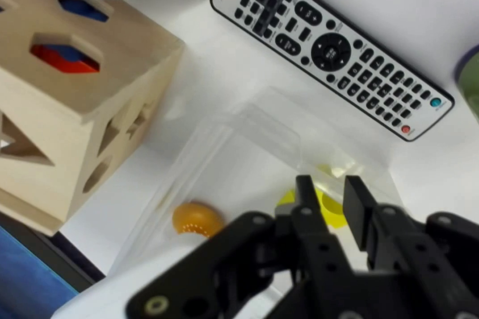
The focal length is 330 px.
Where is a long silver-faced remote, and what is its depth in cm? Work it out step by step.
Pixel: (343, 73)
Opposite edges: (314, 78), (350, 27)
Apparent span = √((350 − 314)² + (78 − 27)²) = 62 px
True span ≈ 4.6 cm
Depth = focal length × true span / apparent span = 330 × 4.6 / 62 = 24.5 cm
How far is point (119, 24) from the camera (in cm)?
25.2
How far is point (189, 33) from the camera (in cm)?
28.3
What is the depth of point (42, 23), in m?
0.209
